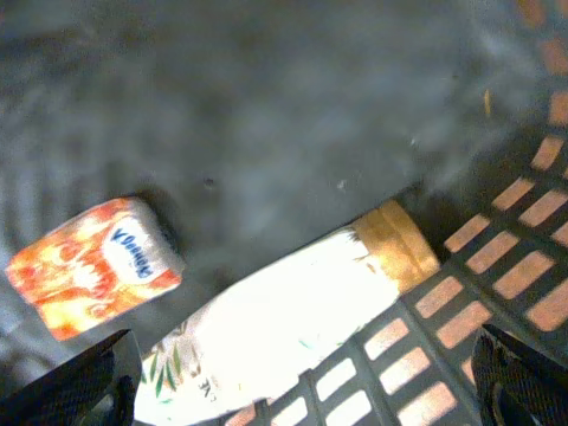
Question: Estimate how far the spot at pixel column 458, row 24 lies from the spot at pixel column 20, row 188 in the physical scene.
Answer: Approximately 25 centimetres.

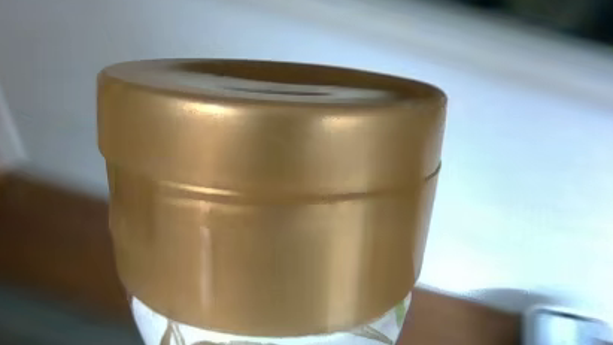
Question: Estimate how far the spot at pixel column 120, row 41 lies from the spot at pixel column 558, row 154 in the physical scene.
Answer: Approximately 49 centimetres.

